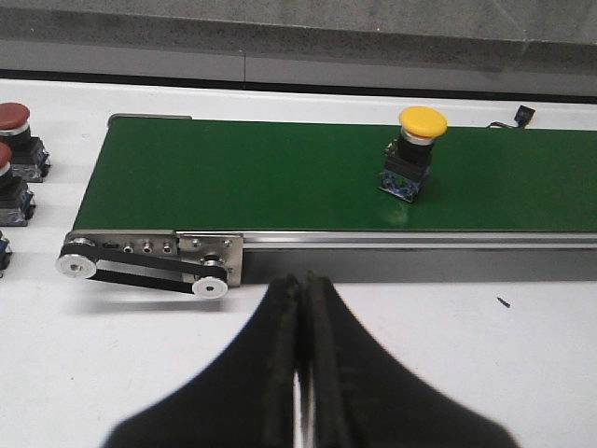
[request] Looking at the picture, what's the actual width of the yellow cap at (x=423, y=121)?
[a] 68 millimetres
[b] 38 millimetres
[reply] b
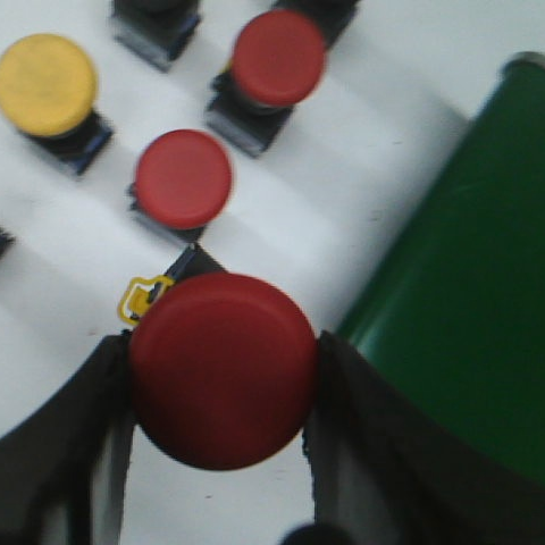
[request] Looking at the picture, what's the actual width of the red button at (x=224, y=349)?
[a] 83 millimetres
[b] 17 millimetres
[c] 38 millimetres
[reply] c
